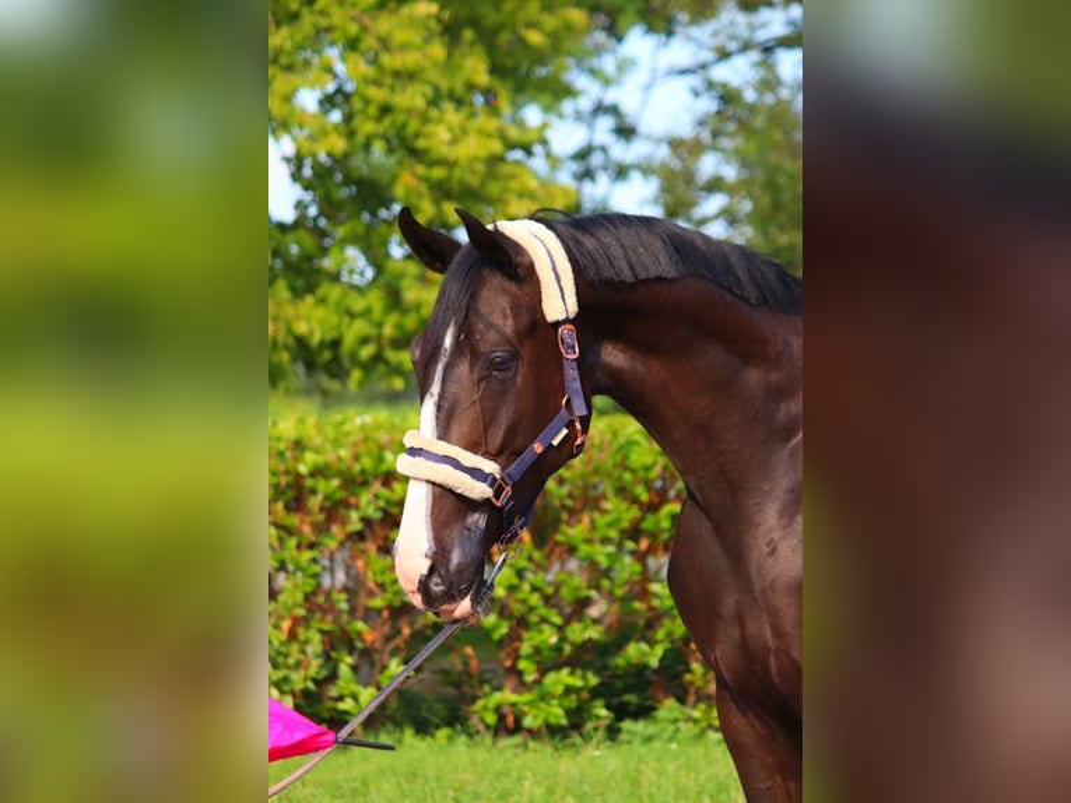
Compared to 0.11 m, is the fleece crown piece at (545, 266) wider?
No.
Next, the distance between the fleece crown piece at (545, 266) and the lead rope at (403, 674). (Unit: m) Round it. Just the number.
0.7
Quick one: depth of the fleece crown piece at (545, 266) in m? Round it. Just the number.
2.7
